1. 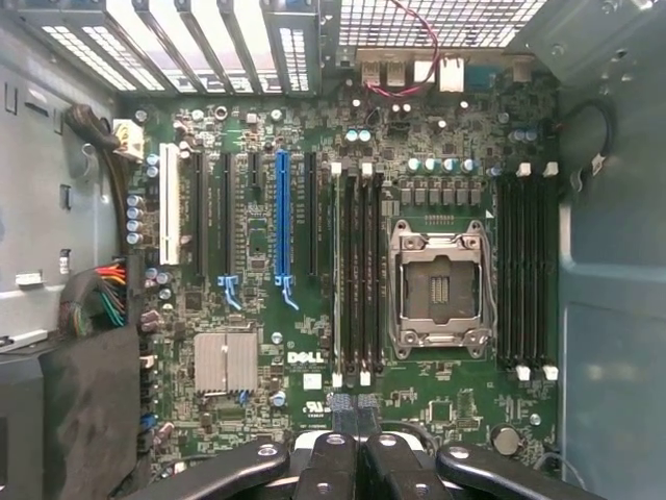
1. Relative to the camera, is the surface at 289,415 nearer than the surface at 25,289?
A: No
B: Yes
A
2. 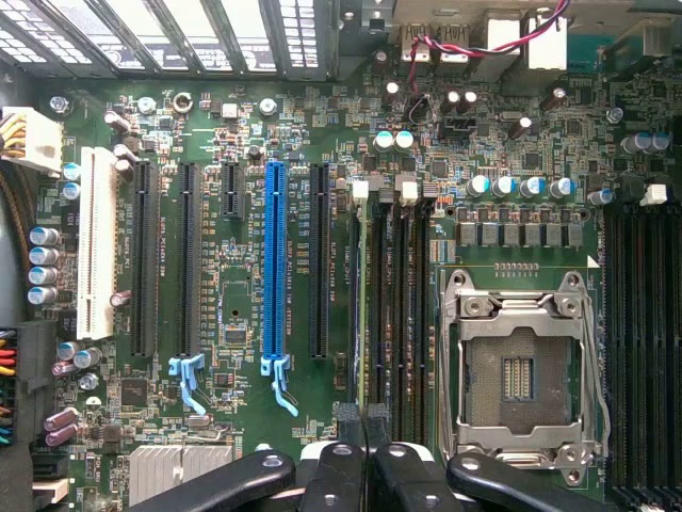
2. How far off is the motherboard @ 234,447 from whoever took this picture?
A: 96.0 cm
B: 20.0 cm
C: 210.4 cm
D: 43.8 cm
B
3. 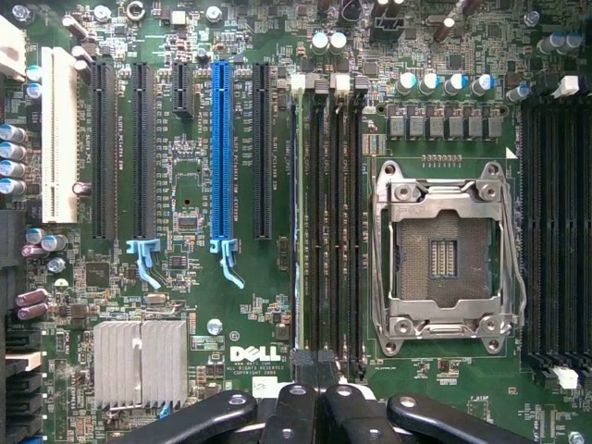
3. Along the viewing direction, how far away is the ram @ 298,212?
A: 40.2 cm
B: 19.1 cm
B
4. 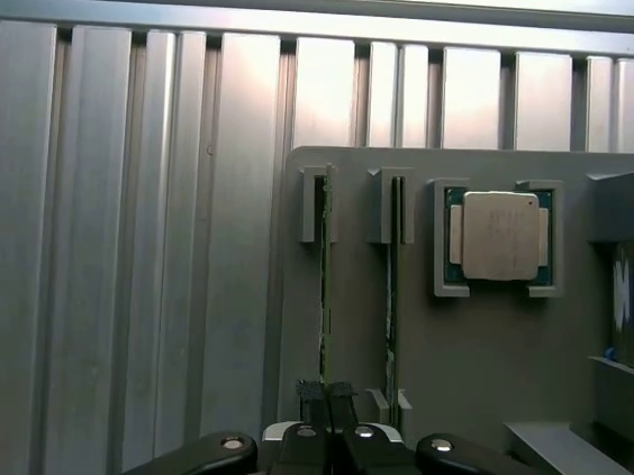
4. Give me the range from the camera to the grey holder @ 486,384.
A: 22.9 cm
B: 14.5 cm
A
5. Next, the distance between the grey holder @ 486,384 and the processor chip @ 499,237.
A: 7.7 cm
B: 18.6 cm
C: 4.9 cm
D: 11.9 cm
A
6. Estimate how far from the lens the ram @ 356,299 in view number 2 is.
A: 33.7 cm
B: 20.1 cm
B
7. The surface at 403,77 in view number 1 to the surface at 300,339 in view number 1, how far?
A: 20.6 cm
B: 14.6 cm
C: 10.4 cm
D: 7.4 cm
A
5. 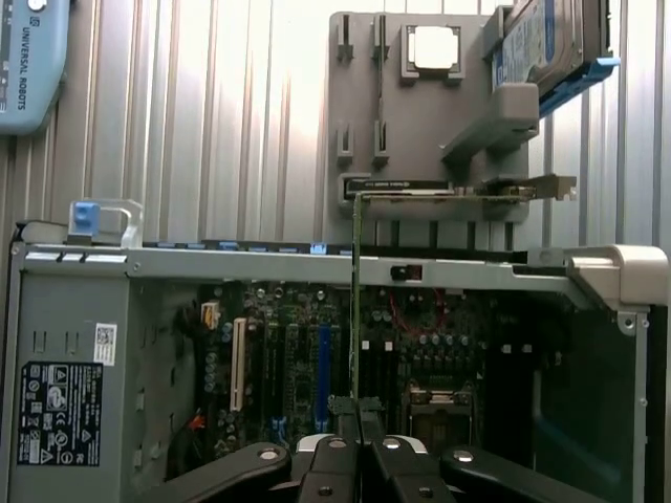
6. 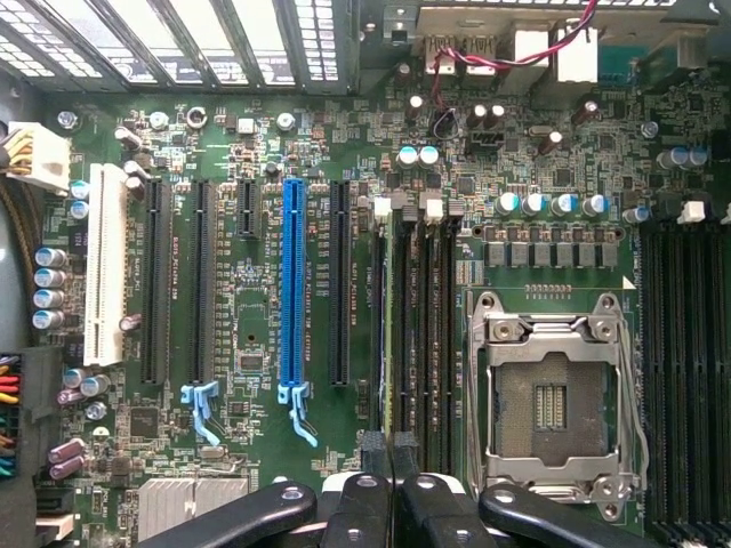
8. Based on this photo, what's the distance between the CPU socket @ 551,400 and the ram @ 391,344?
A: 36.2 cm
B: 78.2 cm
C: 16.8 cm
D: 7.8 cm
D
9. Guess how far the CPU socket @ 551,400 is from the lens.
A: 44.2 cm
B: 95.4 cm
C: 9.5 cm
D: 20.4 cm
D
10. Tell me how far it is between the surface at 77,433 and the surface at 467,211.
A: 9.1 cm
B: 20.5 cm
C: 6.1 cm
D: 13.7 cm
B
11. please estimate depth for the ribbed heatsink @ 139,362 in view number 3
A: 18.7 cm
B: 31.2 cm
A
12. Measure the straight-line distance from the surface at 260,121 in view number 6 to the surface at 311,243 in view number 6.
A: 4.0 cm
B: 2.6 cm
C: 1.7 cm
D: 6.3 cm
D
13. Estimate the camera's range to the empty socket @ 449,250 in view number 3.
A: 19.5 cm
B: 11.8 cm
A
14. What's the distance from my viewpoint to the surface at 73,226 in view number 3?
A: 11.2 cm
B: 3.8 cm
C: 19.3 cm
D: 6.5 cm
C
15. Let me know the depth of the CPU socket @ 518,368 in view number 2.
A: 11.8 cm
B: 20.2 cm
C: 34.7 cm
B
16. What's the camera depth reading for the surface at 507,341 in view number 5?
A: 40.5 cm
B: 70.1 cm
A
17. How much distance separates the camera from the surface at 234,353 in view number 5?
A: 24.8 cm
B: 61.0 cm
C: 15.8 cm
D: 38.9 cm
D
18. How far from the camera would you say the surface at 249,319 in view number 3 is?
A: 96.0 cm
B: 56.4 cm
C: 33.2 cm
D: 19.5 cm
D
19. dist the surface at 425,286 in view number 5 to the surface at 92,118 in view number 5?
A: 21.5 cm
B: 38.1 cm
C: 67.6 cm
B
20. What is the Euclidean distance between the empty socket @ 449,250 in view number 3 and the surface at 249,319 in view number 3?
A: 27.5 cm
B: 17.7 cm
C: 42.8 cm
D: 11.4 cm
D
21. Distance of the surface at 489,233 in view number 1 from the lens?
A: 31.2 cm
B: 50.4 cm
A
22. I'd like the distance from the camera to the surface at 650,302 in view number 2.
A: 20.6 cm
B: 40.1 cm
A
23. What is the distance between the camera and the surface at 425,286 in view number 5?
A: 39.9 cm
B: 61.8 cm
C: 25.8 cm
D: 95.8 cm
C
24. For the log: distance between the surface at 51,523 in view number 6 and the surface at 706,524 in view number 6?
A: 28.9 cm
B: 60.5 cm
A
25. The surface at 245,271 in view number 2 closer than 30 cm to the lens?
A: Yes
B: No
A
